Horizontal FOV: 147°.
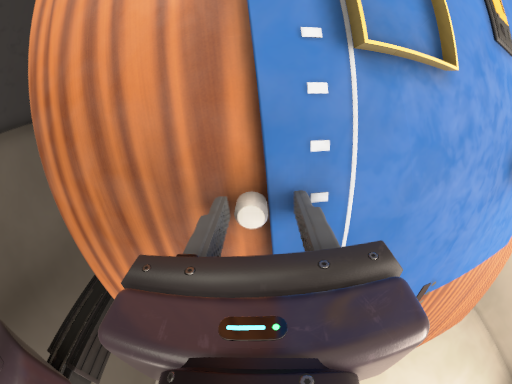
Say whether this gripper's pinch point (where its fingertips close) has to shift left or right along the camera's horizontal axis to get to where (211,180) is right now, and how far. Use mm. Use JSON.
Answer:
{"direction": "left", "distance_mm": 42}

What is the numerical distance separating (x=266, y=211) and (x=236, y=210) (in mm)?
24

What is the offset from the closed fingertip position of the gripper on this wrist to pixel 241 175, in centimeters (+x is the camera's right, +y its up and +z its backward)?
(-1.6, 2.4, -0.2)

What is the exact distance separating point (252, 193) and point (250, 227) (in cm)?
2.9

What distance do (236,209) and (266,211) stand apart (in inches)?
0.95

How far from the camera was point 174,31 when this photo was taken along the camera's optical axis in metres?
0.113

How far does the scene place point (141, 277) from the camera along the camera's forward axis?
0.216 ft

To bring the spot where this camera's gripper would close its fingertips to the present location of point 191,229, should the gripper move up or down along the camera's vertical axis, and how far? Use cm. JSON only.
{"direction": "down", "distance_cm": 2.7}

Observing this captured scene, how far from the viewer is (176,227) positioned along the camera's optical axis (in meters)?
0.190

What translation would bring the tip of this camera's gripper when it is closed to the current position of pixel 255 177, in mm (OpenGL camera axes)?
(-5, 22, -3)

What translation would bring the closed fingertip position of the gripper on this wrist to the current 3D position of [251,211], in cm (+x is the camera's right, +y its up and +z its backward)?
(-0.8, -0.5, 0.7)

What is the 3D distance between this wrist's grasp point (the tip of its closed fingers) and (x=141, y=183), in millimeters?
116

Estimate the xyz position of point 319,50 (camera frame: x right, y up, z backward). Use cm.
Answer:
(4.5, 10.0, -11.1)

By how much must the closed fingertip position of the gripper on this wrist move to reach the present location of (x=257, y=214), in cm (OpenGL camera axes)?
(-0.3, -0.8, 0.6)

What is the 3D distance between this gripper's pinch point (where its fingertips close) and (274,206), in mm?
11

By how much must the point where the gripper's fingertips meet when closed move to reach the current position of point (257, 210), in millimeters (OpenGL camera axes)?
(-3, -5, 7)

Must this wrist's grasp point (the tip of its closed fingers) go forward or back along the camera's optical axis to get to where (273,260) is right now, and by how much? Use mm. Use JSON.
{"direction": "back", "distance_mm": 91}

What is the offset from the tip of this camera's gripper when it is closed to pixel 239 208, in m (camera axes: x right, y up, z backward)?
(-0.017, -0.003, 0.006)

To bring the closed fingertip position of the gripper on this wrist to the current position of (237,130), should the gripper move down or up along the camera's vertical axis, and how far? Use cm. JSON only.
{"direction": "up", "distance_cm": 5.8}

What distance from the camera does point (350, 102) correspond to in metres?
0.127
